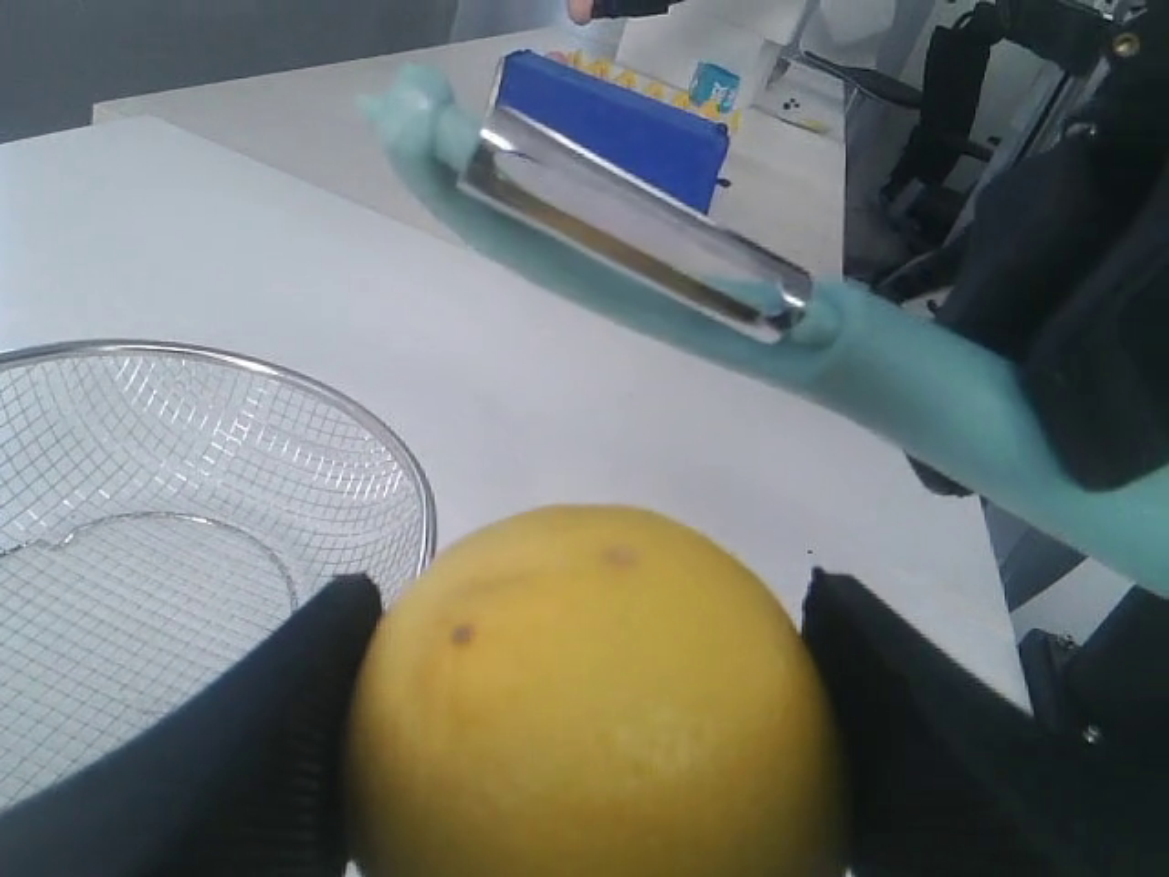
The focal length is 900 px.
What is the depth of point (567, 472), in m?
0.509
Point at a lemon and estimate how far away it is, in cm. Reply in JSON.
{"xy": [594, 702], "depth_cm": 8.7}
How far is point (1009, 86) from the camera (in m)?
2.674
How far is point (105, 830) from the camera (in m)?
0.064
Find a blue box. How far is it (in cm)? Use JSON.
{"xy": [612, 137], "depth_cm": 102.2}
